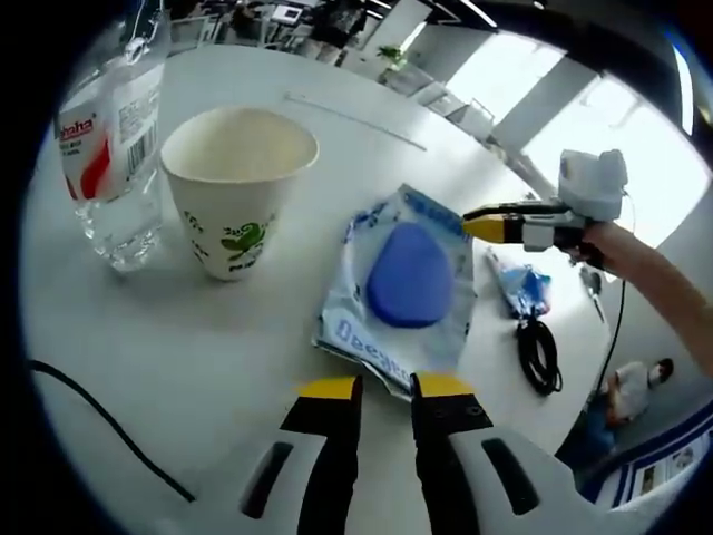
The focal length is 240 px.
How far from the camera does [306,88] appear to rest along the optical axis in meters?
0.347

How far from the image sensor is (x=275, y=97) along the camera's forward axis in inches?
10.62

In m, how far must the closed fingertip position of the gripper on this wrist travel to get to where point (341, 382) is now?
0.033

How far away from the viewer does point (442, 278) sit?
207 millimetres

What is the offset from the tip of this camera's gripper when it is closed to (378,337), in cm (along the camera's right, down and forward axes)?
(0.2, -1.1, 2.3)

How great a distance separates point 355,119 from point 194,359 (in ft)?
1.348

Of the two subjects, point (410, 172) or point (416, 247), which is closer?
point (416, 247)

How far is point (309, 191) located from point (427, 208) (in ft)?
0.419

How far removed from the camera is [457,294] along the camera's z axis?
8.26 inches

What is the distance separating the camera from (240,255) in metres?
0.103

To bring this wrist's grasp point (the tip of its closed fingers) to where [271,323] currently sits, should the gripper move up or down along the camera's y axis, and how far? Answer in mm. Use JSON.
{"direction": "up", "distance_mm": 23}

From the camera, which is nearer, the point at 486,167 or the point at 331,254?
the point at 331,254

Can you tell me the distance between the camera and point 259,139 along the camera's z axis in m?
0.099

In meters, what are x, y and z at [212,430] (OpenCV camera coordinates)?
(-0.082, 0.076, 0.074)

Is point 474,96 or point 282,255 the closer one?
point 282,255

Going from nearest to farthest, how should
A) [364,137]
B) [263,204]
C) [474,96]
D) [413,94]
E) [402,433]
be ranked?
1. [263,204]
2. [402,433]
3. [364,137]
4. [413,94]
5. [474,96]

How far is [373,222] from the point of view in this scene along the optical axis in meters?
0.207

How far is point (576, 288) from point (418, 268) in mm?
820

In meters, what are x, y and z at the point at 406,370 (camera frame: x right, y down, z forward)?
(0.017, 0.061, 0.143)

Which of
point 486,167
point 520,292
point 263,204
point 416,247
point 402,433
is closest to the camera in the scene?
point 263,204

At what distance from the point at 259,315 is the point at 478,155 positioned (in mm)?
916

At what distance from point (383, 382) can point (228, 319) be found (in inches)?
3.60

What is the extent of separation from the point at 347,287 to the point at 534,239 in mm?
183

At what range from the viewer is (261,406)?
9.6cm

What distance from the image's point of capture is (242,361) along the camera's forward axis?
0.103 meters

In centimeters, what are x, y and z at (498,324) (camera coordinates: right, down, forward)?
(13.2, 5.5, 23.6)

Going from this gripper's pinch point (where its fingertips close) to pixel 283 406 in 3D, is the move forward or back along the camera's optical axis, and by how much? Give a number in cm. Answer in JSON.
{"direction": "back", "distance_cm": 2.2}
